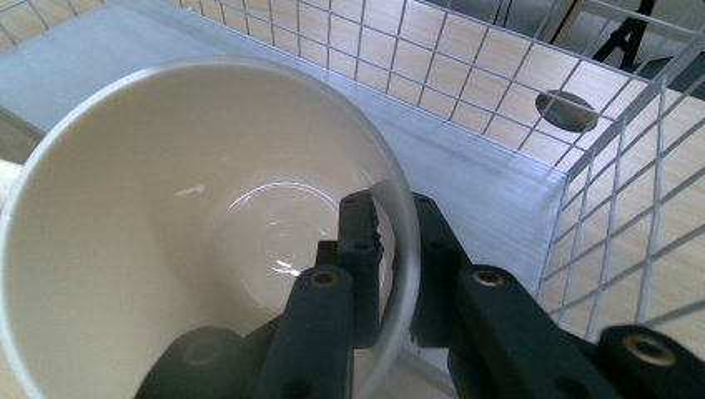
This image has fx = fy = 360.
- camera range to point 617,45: 80 centimetres.
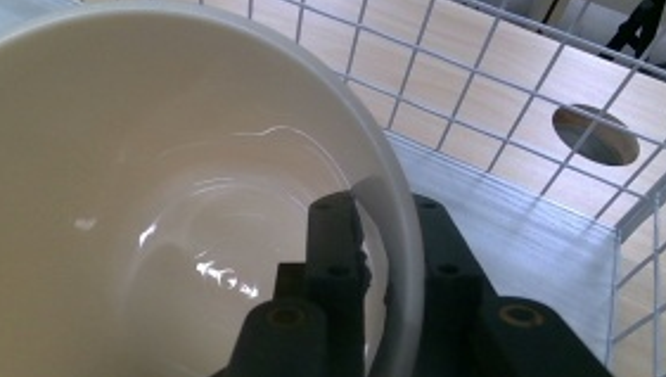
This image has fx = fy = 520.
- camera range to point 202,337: 15 centimetres.
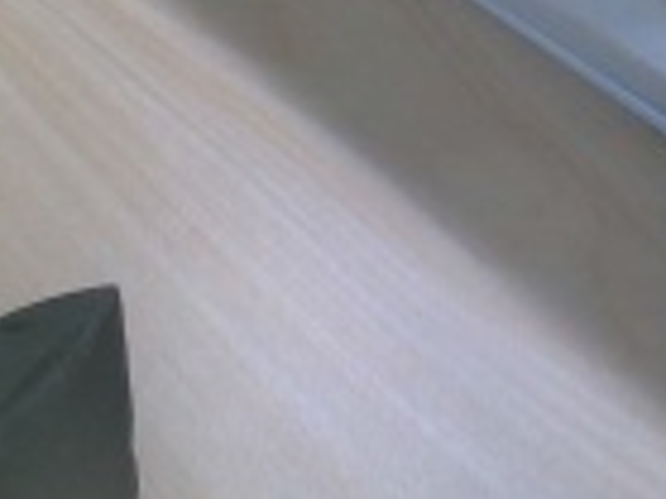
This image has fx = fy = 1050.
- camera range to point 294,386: 19 centimetres.
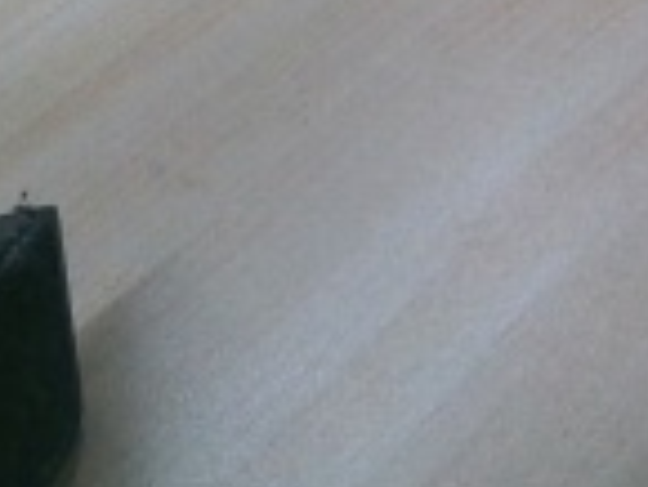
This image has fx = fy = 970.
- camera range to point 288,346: 11 centimetres.
